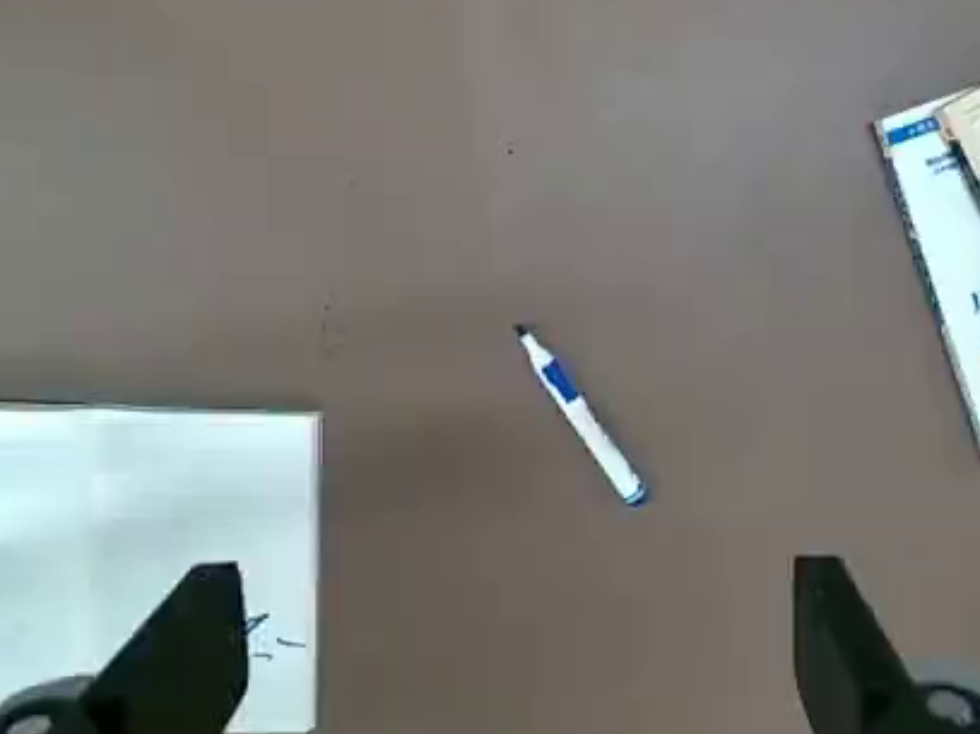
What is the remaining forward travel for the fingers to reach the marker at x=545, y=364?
42.9 cm

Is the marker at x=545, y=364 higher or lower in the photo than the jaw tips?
higher

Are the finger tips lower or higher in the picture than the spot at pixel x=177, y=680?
higher

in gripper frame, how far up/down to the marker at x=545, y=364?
7.6 cm down

